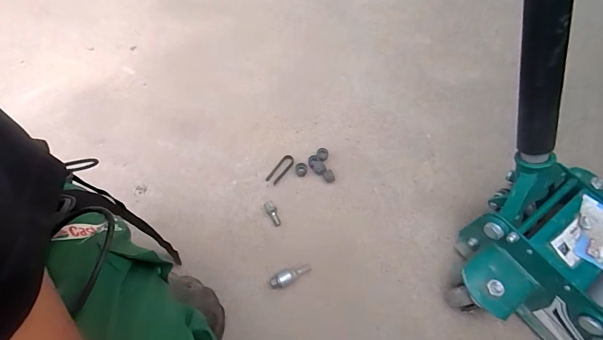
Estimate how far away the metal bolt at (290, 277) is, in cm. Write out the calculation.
Edges: (270, 285), (310, 265)
True span ≈ 8.3 cm
Span in the image = √((310 - 270)² + (285 - 265)²) = 45 px
Focal length ≈ 310 px
Depth = focal length · true span / span in the image = 310 · 8.3 / 45 = 57.2 cm
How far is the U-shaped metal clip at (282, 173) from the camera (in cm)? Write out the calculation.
Edges: (289, 155), (268, 181)
True span ≈ 7.6 cm
Span in the image = √((289 - 268)² + (181 - 155)²) = 33 px
Depth = focal length · true span / span in the image = 310 · 7.6 / 33 = 71.4 cm
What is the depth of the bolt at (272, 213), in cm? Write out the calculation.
Edges: (266, 202), (280, 224)
True span ≈ 5.4 cm
Span in the image = √((280 - 266)² + (224 - 202)²) = 26 px
Depth = focal length · true span / span in the image = 310 · 5.4 / 26 = 64.4 cm
